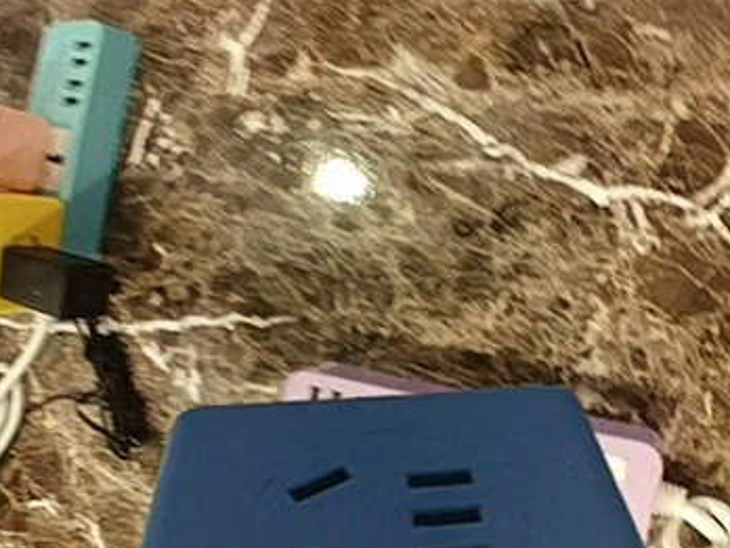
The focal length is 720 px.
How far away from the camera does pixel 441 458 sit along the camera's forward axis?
87mm

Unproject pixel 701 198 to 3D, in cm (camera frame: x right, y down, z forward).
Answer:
(13.5, -3.3, 26.8)

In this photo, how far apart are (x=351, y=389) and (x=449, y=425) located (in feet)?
0.665

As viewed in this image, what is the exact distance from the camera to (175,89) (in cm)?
37.1

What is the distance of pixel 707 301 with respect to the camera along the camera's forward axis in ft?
0.871

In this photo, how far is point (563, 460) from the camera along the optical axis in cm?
8.6

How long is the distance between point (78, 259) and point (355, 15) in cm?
17.2

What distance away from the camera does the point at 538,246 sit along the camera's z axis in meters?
0.294

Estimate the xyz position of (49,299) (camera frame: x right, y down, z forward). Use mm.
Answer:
(-145, 9, 309)

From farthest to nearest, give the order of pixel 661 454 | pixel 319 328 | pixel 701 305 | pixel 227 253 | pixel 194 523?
pixel 227 253 > pixel 319 328 > pixel 701 305 > pixel 661 454 > pixel 194 523

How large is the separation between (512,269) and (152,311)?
19.2cm

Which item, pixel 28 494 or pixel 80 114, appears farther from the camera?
pixel 28 494

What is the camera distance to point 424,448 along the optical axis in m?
0.089

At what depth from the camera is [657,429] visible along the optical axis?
0.891 ft

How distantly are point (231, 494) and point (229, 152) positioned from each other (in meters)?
0.290

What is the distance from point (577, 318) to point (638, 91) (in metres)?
0.098

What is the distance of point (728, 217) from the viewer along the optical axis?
0.862 ft

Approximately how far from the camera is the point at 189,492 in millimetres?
84

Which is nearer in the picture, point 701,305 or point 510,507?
point 510,507

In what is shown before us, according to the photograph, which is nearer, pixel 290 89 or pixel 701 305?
pixel 701 305

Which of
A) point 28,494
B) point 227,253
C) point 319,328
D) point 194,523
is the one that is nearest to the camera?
point 194,523

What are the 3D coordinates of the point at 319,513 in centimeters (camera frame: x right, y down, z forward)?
(-0.5, 2.7, 8.0)

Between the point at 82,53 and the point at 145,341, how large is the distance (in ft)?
0.526
